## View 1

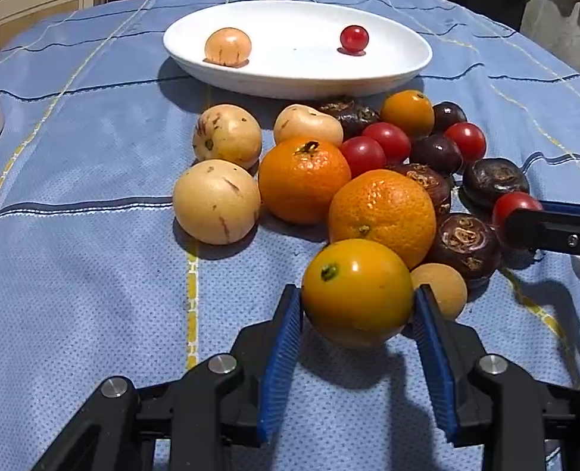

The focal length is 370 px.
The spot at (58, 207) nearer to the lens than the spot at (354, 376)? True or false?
False
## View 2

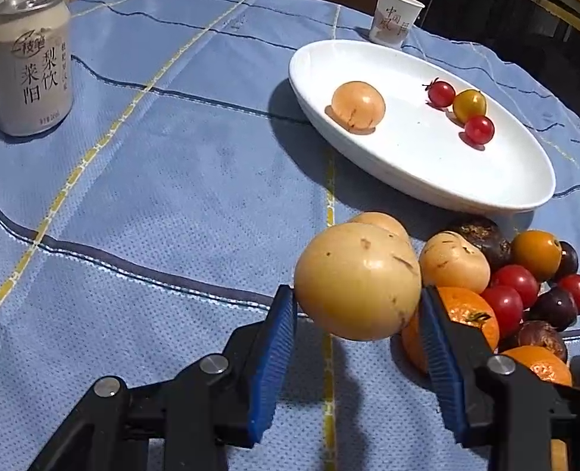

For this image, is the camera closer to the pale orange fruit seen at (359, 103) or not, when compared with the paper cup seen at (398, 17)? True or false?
True
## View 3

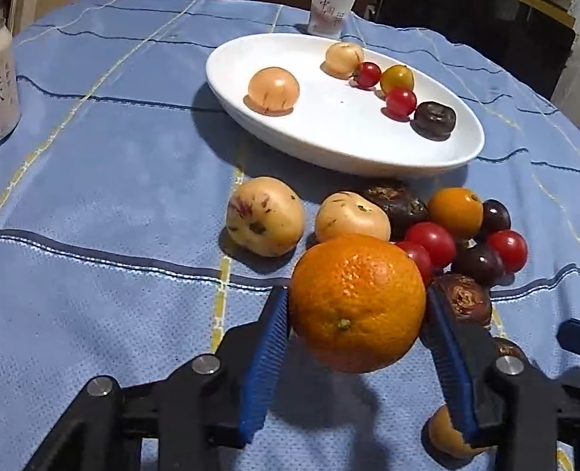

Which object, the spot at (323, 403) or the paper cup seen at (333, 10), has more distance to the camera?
paper cup seen at (333, 10)
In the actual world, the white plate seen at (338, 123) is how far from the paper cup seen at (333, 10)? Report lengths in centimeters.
29.4
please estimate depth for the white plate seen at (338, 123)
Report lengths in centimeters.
29.8
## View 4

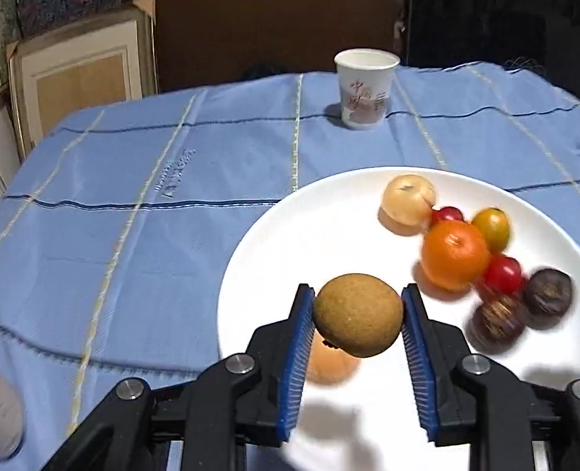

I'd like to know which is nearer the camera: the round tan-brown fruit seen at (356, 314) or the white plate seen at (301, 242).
round tan-brown fruit
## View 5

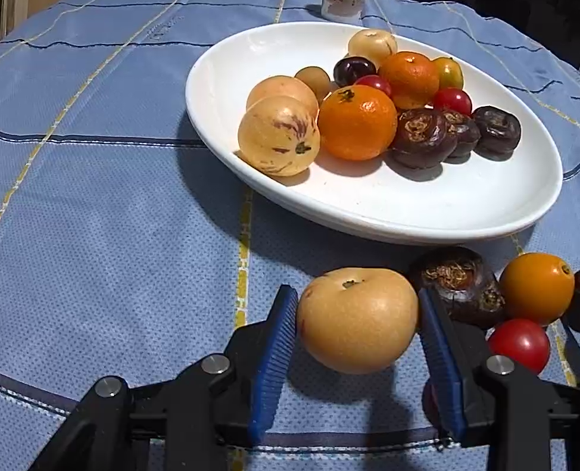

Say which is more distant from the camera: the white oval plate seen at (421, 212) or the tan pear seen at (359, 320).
white oval plate
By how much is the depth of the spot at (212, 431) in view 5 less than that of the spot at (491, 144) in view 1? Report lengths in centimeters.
18.2
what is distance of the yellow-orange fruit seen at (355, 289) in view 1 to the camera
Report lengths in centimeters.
10.4
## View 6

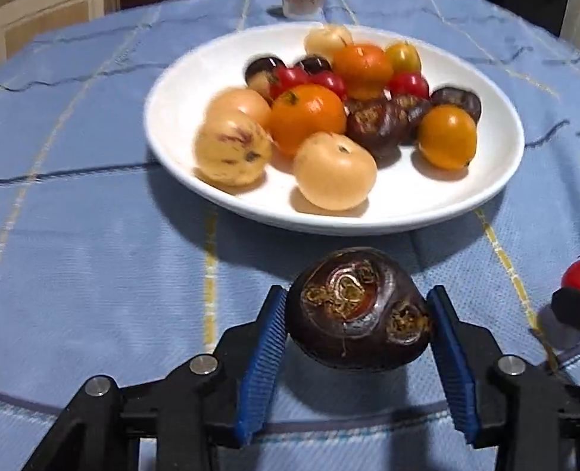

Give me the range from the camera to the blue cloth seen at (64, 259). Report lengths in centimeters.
18.5
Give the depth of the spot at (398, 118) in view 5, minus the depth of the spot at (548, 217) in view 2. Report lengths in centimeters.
-6.8
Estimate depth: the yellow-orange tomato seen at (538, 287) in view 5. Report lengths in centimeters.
13.3
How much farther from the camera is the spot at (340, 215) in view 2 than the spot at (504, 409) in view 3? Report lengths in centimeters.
15.9
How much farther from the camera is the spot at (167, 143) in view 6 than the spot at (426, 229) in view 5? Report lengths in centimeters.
5.9
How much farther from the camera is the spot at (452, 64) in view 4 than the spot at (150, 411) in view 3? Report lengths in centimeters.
101.0
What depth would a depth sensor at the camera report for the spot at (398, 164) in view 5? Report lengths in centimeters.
21.0
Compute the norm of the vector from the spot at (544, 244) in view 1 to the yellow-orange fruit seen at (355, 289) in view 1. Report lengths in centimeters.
10.1
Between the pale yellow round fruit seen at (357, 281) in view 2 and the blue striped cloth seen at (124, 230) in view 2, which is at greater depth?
blue striped cloth
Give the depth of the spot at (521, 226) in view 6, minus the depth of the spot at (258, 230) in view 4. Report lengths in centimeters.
-6.1
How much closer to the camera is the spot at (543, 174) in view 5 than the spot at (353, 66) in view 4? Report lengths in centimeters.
17.1
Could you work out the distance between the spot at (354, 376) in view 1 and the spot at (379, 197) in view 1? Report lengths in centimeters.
7.1
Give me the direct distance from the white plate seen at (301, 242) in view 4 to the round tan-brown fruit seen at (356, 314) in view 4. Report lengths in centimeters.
16.5
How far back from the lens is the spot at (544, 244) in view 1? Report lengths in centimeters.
13.6
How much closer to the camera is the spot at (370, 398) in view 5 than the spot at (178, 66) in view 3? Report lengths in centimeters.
21.4
